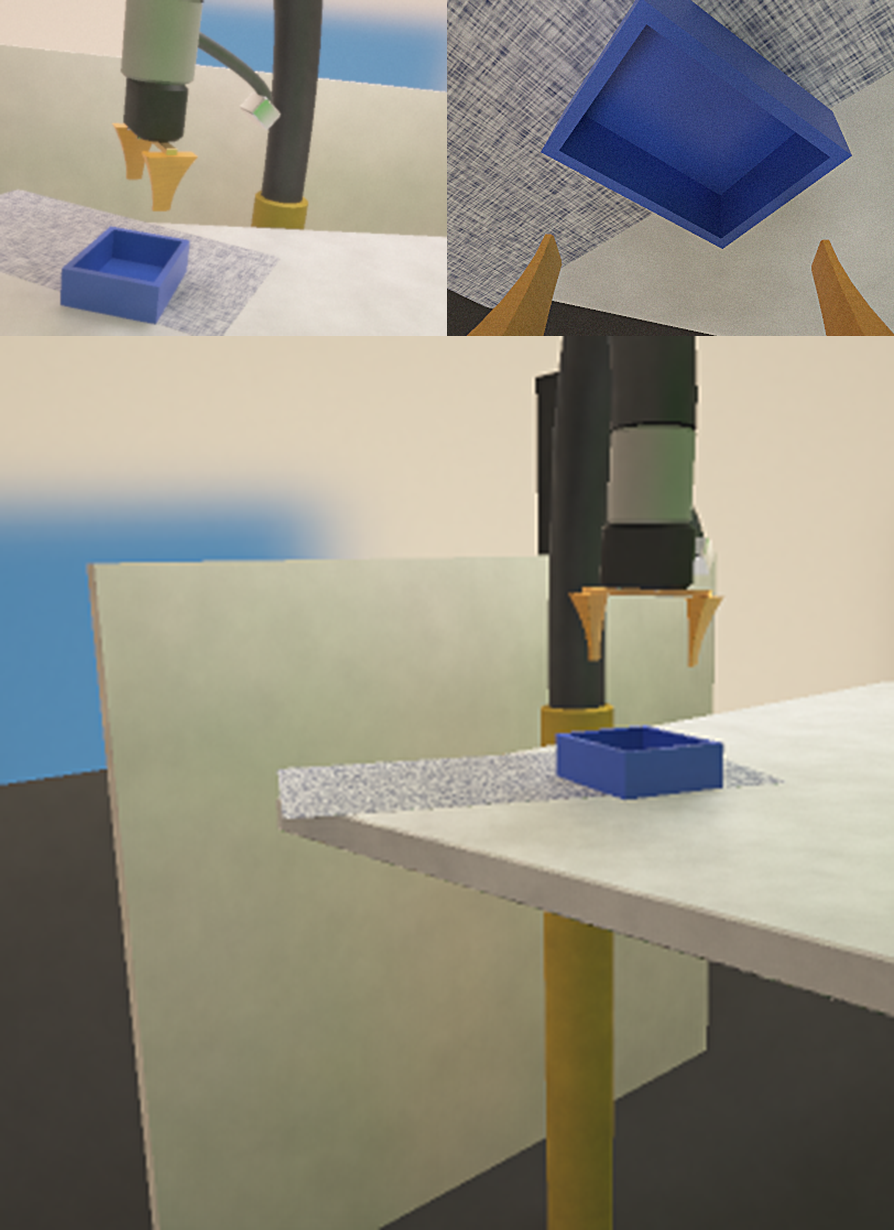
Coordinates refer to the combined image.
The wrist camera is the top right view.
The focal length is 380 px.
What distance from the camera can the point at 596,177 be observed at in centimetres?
20.3

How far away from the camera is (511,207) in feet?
0.937

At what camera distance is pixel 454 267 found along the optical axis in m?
0.346

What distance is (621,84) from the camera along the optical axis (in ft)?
0.670

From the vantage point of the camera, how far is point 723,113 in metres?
0.210

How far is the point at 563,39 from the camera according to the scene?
193 millimetres

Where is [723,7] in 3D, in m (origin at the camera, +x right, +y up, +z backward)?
(0.025, 0.076, -0.175)

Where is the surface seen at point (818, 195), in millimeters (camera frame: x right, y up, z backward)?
(98, -18, -250)

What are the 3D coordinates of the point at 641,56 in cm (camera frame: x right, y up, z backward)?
(-1.5, 5.8, -19.2)

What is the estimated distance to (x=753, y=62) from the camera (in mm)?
174

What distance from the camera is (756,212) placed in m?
0.210

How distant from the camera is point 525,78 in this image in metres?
0.211

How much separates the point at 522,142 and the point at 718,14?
0.475 feet
